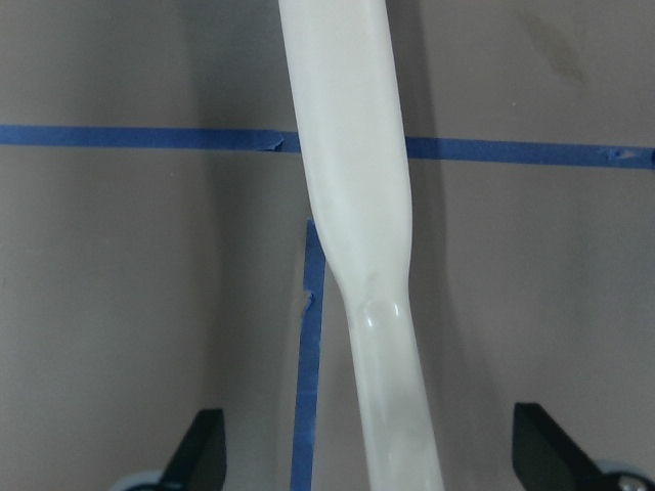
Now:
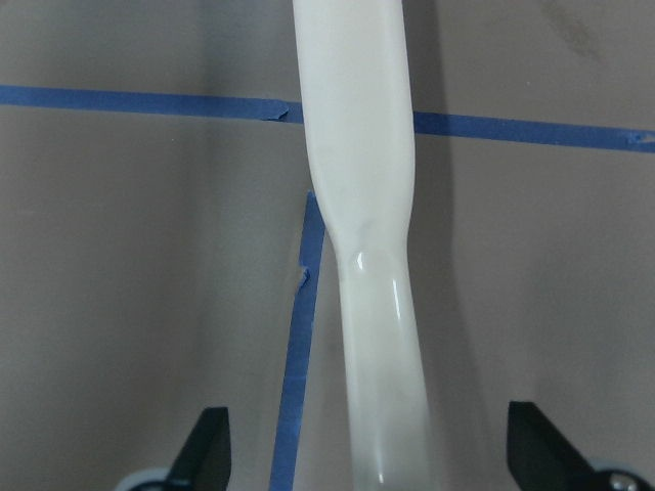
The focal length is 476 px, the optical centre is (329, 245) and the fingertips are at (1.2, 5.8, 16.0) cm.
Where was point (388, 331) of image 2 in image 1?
[396, 377]
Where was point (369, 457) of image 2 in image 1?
[386, 480]
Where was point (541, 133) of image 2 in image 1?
[527, 153]
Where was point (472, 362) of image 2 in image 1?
[468, 368]
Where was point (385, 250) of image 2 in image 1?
[390, 300]
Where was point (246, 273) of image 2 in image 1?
[253, 298]
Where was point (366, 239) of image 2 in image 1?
[372, 292]
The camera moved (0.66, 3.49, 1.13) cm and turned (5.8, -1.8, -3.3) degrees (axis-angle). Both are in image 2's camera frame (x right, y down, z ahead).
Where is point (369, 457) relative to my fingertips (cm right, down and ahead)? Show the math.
Match in image 1: (386, 480)
Lens distortion: small
Corrected for the turn = (386, 480) rotated by (-5.8, 1.8, 3.3) degrees = (389, 548)
Parallax in y = 548 - 457 = 91 px
Pixels from centre = 548 - 245 = 303 px
Depth = (focal length × move down - pixels from centre × move ahead) / parallax = (476 × 3.49 - 303 × 1.13) / 91 = (1661.24 - 342.39) / 91 = 1318.85 / 91 = 14.5 cm
Right of the camera = (x - centre x) × depth / focal length = (369 - 329) × 14.5 / 476 = 1.2 cm
Down from the camera = (y - centre y) × depth / focal length = (457 - 245) × 14.5 / 476 = 6.5 cm
From the fingertips = (right, down, depth) - fingertips = (1.2, 6.5, 14.5) - (1.2, 5.8, 16.0) = (0.0, 0.7, -1.5) cm
Between the fingers? yes
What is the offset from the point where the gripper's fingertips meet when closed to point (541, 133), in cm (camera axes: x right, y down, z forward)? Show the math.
Match in image 1: (527, 153)
Lens distortion: small
Corrected for the turn = (527, 153) rotated by (-5.8, 1.8, 3.3) degrees = (546, 213)
Parallax in y = 213 - 133 = 80 px
Pixels from centre = 213 - 245 = -32 px
Depth = (focal length × move down - pixels from centre × move ahead) / parallax = (476 × 3.49 - (-32) × 1.13) / 80 = (1661.24 - (-36.16)) / 80 = 1697.4 / 80 = 21.2 cm
Right of the camera = (x - centre x) × depth / focal length = (541 - 329) × 21.2 / 476 = 9.4 cm
Down from the camera = (y - centre y) × depth / focal length = (133 - 245) × 21.2 / 476 = -5.0 cm
From the fingertips = (right, down, depth) - fingertips = (9.4, -5.0, 21.2) - (1.2, 5.8, 16.0) = (8.2, -10.8, 5.2) cm
Between the fingers? no
